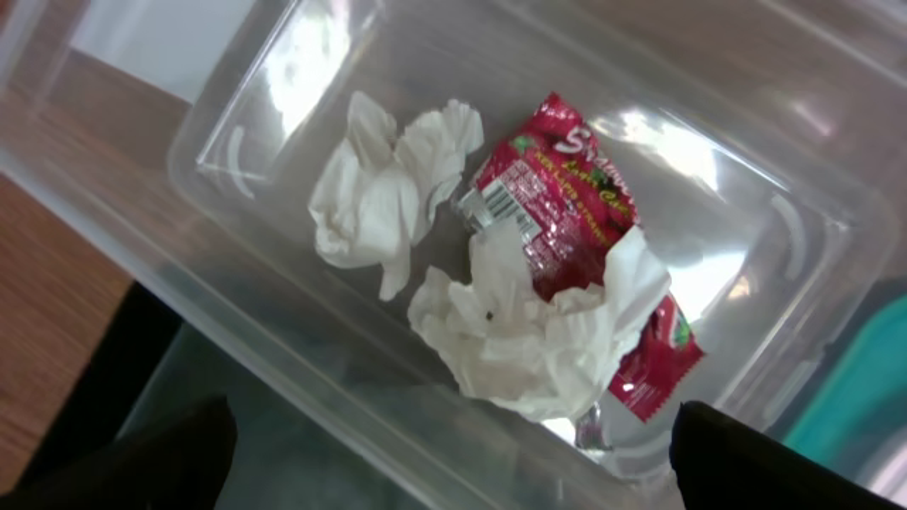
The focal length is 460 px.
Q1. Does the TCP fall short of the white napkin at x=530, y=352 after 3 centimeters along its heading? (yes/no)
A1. yes

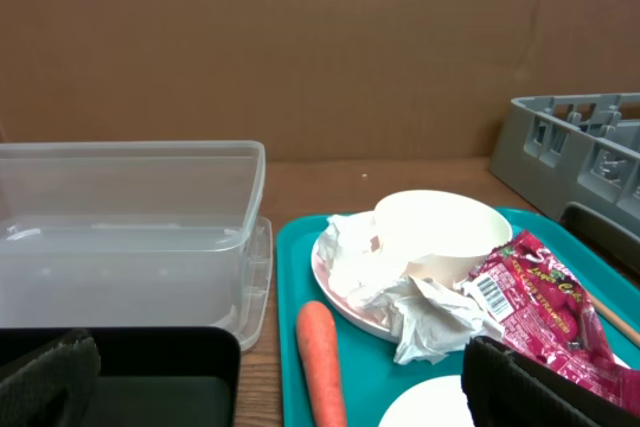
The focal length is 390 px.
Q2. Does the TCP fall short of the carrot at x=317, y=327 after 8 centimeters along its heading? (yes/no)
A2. yes

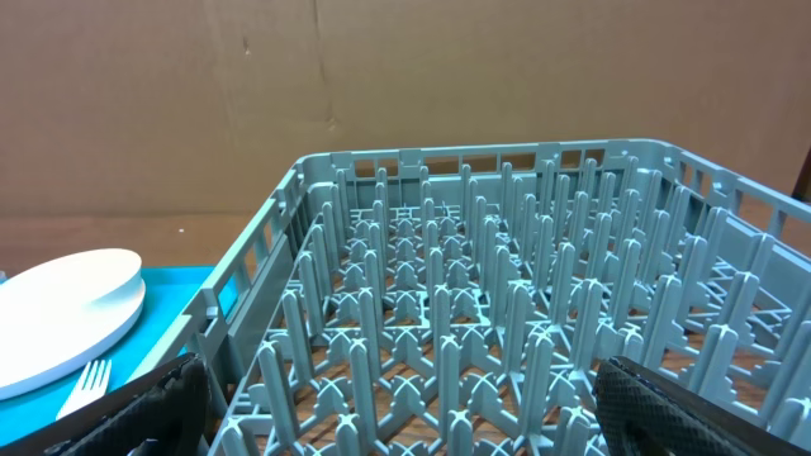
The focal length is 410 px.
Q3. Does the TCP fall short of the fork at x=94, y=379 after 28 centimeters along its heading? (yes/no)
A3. no

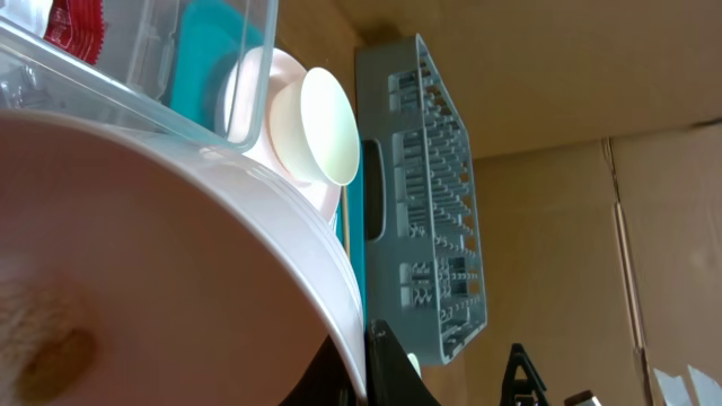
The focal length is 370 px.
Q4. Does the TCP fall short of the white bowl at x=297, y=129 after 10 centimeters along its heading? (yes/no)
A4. yes

